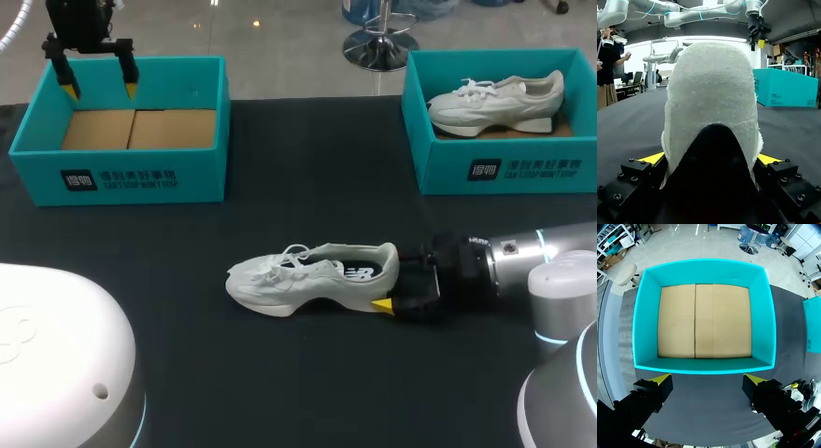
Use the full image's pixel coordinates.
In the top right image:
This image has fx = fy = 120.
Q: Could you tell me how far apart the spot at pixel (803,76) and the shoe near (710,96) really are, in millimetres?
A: Approx. 490 millimetres
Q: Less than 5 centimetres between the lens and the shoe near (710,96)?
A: No
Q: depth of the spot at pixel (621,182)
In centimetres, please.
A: Approx. 4.9 centimetres
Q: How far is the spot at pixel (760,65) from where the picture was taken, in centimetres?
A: Approx. 444.4 centimetres
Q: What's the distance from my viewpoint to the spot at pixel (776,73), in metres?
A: Approx. 0.348 metres
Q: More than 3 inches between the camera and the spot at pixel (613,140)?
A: Yes
